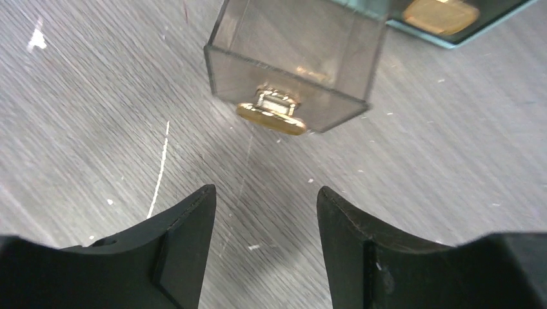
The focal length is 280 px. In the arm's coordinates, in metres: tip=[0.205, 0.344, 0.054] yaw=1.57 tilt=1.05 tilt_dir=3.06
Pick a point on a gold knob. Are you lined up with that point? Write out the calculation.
Gold knob: at (270, 112)
Going straight down, the gripper lands at: (258, 194)
Error right in the picture: about 0.002 m
Error up in the picture: about 0.042 m
Picture right, in the arm's axes = (cos(yaw), sin(yaw)) = (cos(1.57), sin(1.57)) = (0.001, 1.000)
Picture up, in the arm's axes = (-sin(yaw), cos(yaw)) = (-1.000, 0.001)
Move = error right * picture right + error up * picture up = 0.002 * (0.001, 1.000) + 0.042 * (-1.000, 0.001) = (-0.042, 0.002) m
New position = tip + move = (0.205, 0.344) + (-0.042, 0.002) = (0.163, 0.346) m
Distance to move = sqrt((-0.042)^2 + 0.002^2) = 0.042 m
Lined up (within 0.02 m)? 0.042 >= 0.02, so no
